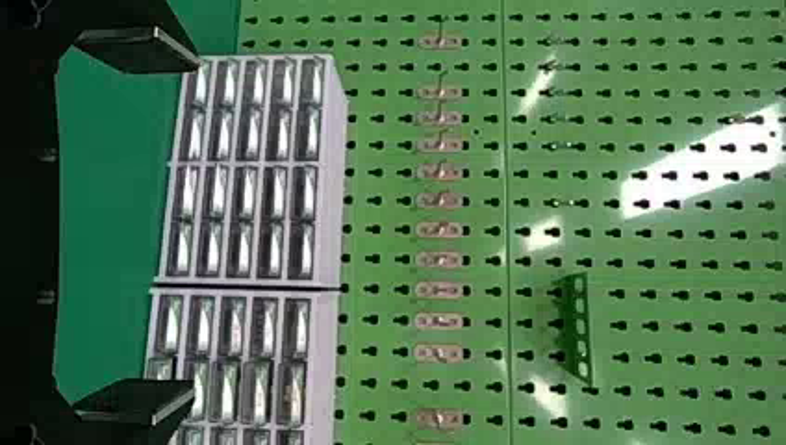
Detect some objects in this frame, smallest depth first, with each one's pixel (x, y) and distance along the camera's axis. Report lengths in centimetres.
1. green pegboard: [564, 221]; 66.1 cm
2. metal pegboard hook: [442, 143]; 69.5 cm
3. metal pegboard hook: [440, 91]; 71.1 cm
4. metal pegboard hook: [442, 41]; 72.4 cm

